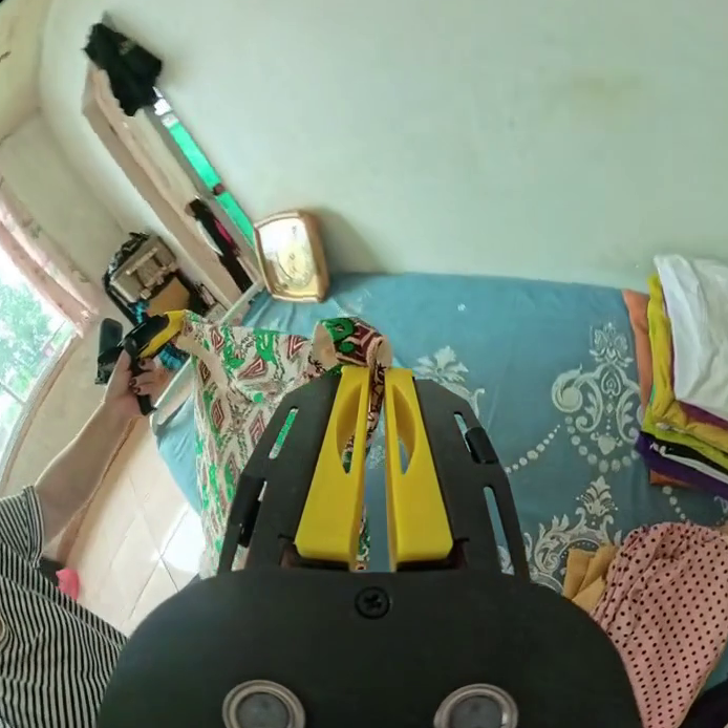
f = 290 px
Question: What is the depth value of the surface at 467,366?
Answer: approx. 62.8 cm

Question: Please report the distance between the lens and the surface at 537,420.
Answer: approx. 48.4 cm

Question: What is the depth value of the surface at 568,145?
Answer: approx. 39.6 cm

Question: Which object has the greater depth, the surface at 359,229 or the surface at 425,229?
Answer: the surface at 359,229

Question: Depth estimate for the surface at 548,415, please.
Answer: approx. 47.8 cm

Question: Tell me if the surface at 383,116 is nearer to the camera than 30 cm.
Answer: nope

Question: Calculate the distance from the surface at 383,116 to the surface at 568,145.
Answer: approx. 41.7 cm

